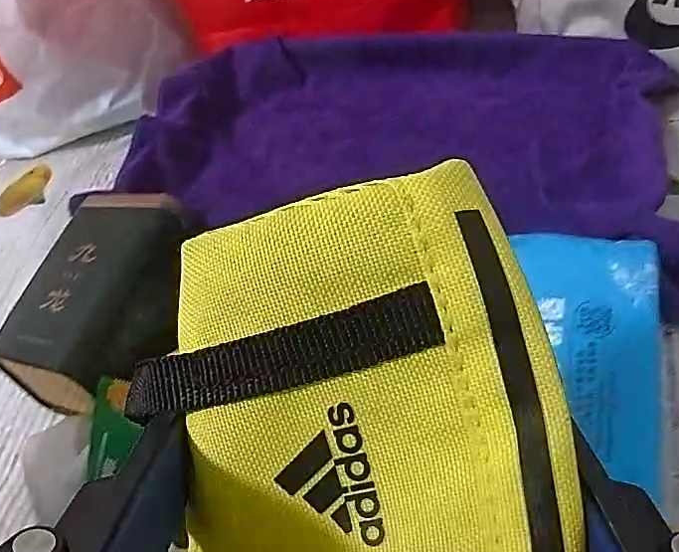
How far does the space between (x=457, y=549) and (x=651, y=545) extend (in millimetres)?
29

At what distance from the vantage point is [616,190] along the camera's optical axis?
0.307 m

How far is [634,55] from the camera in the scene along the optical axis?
1.162 ft

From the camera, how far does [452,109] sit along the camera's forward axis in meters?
0.409

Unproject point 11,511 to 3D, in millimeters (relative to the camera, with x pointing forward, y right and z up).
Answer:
(292, -186, -133)

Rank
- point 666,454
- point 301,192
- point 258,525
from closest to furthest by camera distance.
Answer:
point 258,525 < point 666,454 < point 301,192

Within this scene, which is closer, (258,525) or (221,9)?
(258,525)

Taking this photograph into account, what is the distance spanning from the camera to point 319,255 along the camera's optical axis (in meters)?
0.108

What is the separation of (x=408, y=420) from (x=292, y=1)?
1.417ft

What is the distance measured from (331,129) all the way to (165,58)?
0.632ft

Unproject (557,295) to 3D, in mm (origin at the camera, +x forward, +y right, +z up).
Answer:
(225, 83, -8)

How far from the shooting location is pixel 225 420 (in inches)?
4.07

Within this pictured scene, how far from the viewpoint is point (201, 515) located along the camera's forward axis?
101mm

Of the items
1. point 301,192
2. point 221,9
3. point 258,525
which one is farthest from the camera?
point 221,9

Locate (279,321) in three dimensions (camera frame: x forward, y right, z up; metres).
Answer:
(0.106, -0.010, -0.008)

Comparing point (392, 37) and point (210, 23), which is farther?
point (210, 23)

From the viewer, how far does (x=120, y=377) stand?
0.970ft

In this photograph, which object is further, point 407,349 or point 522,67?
point 522,67

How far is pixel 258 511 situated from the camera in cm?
9.7

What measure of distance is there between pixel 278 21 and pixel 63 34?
0.588 feet

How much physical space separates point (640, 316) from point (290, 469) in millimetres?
165

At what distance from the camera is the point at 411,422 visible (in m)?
0.094

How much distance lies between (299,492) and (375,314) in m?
0.032
